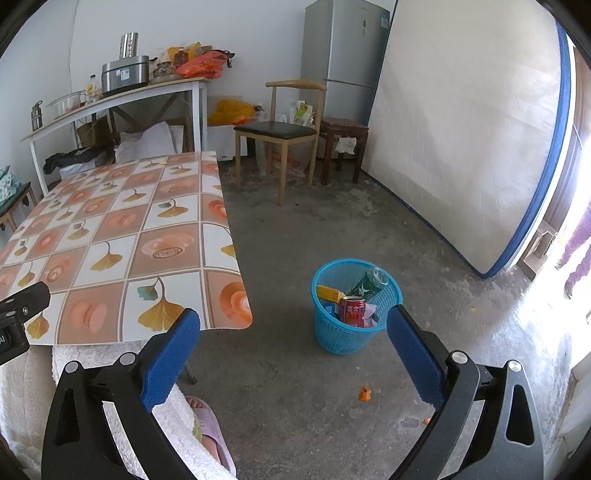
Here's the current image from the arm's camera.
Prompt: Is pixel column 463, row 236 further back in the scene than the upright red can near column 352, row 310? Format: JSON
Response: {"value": true}

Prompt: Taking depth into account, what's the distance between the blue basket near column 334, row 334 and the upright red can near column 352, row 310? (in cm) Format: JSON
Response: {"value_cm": 8.4}

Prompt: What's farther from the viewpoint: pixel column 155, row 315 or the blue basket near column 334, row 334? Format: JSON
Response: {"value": "blue basket near column 334, row 334"}

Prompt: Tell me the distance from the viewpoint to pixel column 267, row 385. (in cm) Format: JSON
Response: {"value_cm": 55.4}

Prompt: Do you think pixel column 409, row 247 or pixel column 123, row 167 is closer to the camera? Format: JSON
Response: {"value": "pixel column 123, row 167"}

